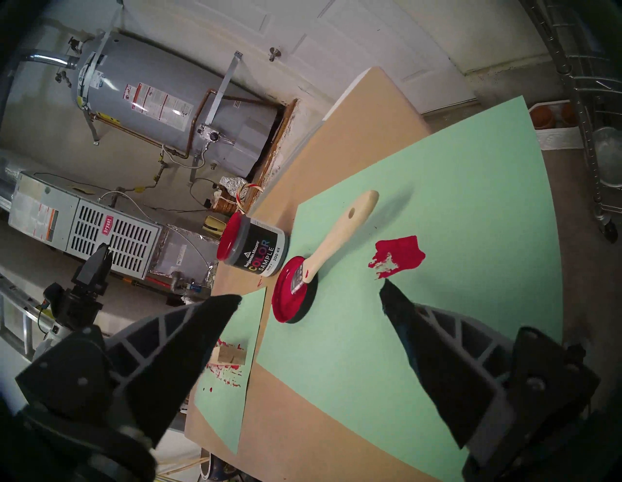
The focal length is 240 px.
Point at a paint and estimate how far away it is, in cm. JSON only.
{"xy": [396, 255], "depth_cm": 16.3}
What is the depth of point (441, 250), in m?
0.136
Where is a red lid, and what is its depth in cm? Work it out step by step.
Pixel: (229, 235)
Edges: (219, 259), (239, 212)
Apparent span = sqrt((239 - 219)^2 + (259 - 212)^2) = 51 px
Physical span ≈ 6.7 cm
Depth = focal length * physical span / apparent span = 240 * 6.7 / 51 = 31.5 cm
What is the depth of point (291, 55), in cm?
122.2
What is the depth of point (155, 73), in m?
1.305
